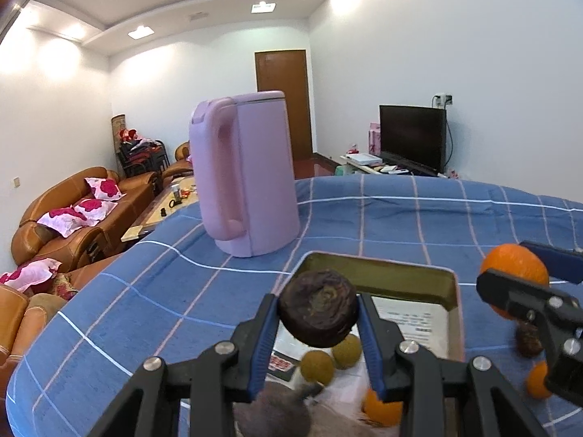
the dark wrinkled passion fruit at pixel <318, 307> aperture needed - 0.037 m
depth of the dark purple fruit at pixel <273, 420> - 0.105 m
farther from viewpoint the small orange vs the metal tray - the metal tray
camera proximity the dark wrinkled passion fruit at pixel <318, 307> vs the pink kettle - the dark wrinkled passion fruit
